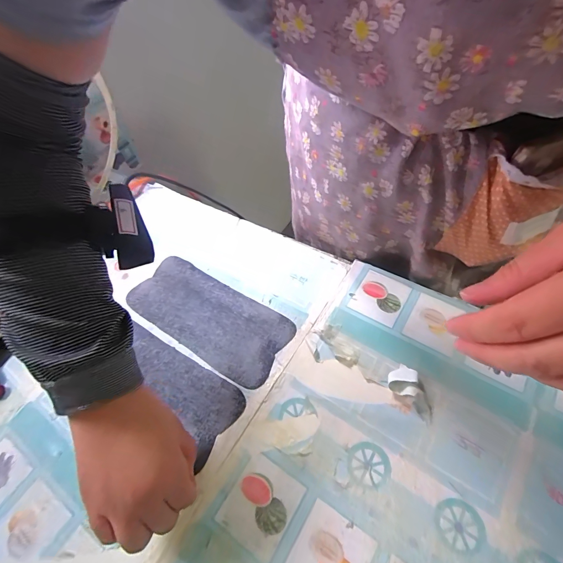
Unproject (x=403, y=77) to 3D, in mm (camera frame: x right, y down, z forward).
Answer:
(70, -117, 188)

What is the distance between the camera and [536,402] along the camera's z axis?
0.335m

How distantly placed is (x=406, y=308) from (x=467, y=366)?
0.090 meters

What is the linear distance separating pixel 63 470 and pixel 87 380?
0.542 feet

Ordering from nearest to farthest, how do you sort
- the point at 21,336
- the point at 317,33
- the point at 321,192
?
the point at 317,33 → the point at 21,336 → the point at 321,192

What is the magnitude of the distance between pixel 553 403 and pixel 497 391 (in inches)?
2.02

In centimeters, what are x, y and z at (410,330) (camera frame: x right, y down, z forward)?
(15.2, 5.8, 38.8)

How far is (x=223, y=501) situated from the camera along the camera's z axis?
303 mm

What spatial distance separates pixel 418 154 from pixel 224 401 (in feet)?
1.010

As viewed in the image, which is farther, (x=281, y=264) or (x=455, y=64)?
(x=281, y=264)

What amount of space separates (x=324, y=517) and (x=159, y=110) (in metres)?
0.794

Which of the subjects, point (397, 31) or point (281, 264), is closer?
point (397, 31)

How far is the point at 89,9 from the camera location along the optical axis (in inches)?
7.36

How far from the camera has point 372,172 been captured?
1.053 ft

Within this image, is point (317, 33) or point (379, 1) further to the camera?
point (317, 33)

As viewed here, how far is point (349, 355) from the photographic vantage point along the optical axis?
1.243 feet

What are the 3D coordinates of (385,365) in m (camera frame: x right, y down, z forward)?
(0.116, 0.094, 0.366)

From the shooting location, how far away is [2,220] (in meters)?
0.226

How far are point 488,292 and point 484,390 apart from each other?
0.705 ft

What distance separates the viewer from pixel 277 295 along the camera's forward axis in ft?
1.413

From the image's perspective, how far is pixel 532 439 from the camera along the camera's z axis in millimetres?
317

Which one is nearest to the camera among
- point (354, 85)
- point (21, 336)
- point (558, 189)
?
point (354, 85)

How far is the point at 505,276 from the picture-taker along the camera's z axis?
0.183 m
